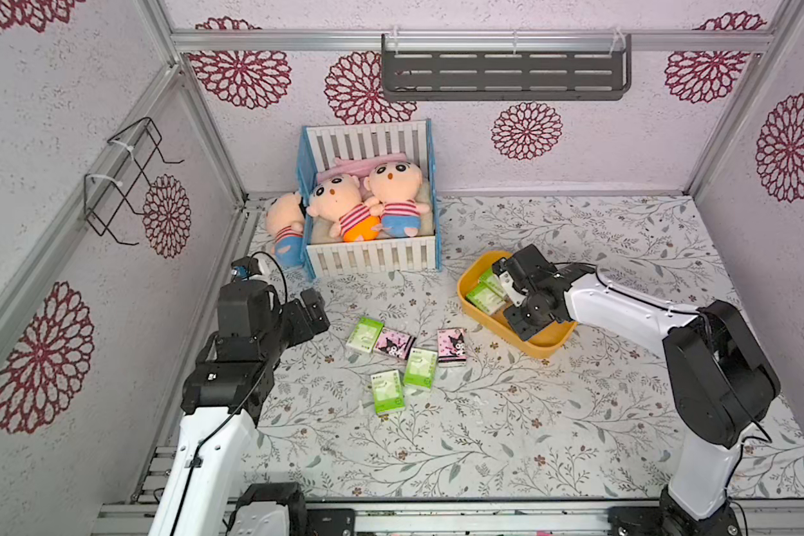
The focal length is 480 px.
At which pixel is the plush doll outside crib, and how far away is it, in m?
(284, 212), 1.086 m
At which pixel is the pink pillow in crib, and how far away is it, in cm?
(358, 166), 115.2 cm
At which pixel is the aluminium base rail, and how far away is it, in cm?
(392, 535), 76.8 cm
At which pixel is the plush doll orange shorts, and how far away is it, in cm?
(340, 202), 103.7 cm
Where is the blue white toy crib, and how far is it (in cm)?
(367, 190), 107.0 cm
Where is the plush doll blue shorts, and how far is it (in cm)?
(394, 188), 104.9 cm
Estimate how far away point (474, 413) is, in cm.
88.6
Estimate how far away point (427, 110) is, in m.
1.103
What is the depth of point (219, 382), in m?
0.528
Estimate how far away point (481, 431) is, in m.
0.864
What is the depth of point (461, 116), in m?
1.118
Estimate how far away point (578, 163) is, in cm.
123.2
